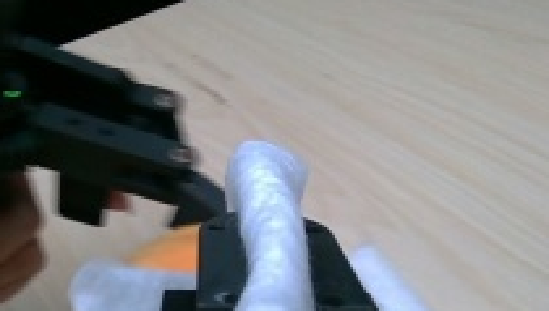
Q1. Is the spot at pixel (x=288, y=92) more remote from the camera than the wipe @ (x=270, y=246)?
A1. yes

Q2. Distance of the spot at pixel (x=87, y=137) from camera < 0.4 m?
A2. yes

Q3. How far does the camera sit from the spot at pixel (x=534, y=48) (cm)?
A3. 46.8 cm

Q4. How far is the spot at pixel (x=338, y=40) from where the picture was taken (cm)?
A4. 50.2 cm

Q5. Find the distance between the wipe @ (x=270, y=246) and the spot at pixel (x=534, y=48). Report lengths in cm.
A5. 44.3 cm

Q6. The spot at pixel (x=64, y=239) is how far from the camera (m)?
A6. 0.321 m

